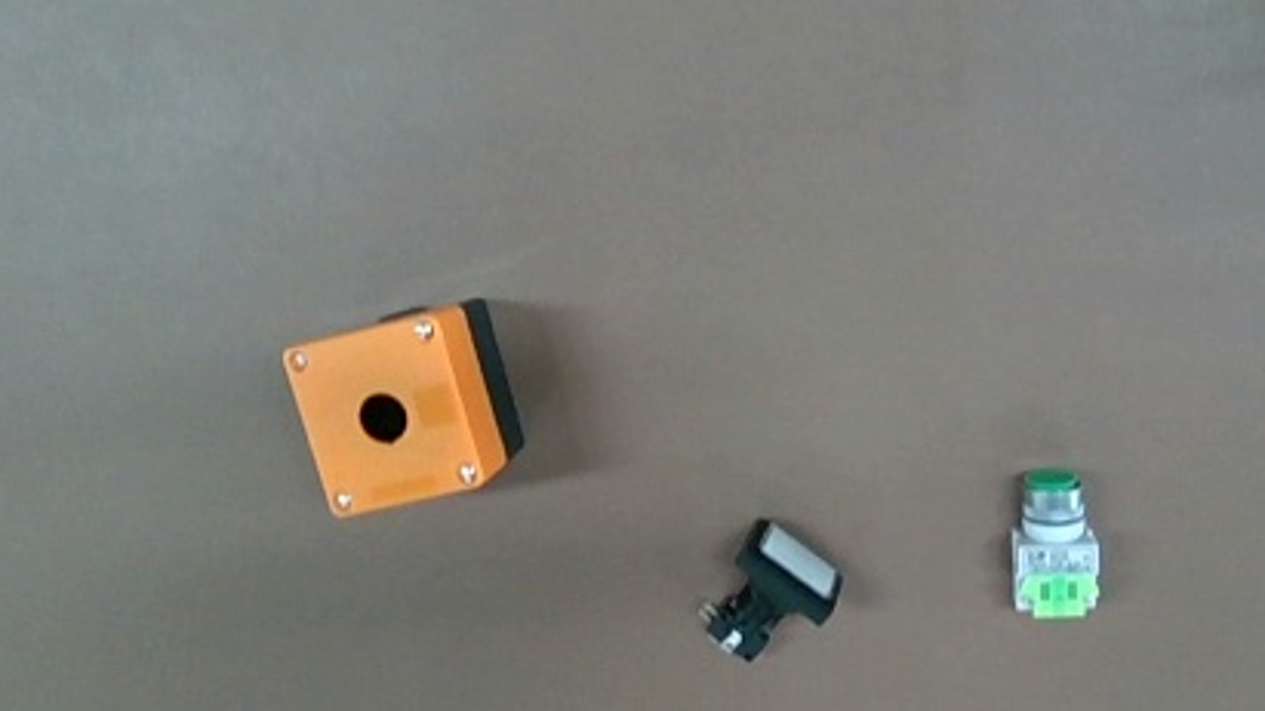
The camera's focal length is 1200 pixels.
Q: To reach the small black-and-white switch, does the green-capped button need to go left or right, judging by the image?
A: left
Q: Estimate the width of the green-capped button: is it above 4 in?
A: no
